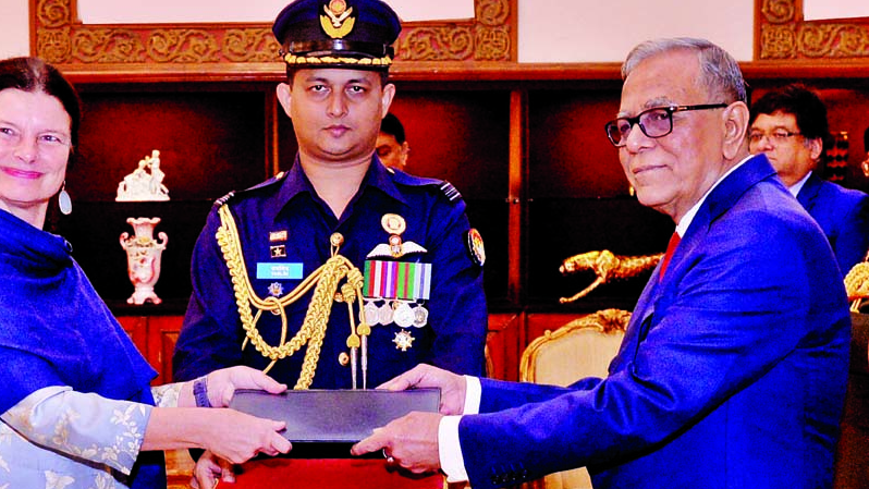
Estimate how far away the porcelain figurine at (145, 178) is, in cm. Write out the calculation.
Endpoints: (115, 198), (169, 198)
Real size ≈ 24.1 cm
Size in the image = 169 − 115 = 54 px
Focal length ≈ 1140 px
Depth = focal length × real size ÷ size in the image = 1140 × 24.1 ÷ 54 = 508.8 cm
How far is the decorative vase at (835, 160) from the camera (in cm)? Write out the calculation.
Endpoints: (840, 131), (836, 183)
Real size ≈ 23.0 cm
Size in the image = √((840 − 836)² + (183 − 131)²) = 52 px
Depth = focal length × real size ÷ size in the image = 1140 × 23.0 ÷ 52 = 504.2 cm
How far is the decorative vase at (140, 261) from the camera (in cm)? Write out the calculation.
Endpoints: (140, 217), (143, 305)
Real size ≈ 38.1 cm
Size in the image = √((143 − 140)² + (305 − 217)²) = 88 px
Depth = focal length × real size ÷ size in the image = 1140 × 38.1 ÷ 88 = 493.6 cm
